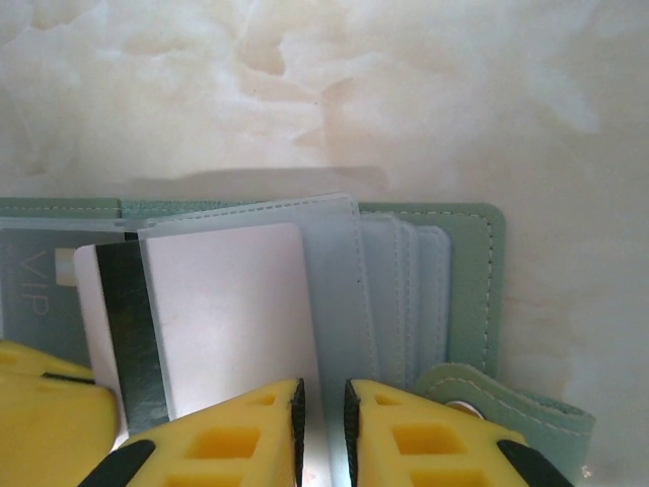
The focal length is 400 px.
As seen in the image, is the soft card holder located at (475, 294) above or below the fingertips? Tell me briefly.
The soft card holder located at (475, 294) appears above the fingertips in the image.
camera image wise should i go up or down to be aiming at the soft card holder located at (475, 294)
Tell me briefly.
Up, in its own frame.
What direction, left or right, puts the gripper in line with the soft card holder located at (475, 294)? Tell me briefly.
That's right.
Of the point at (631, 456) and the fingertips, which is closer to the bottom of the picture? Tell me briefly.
The point at (631, 456) is closer to the bottom edge than the fingertips.
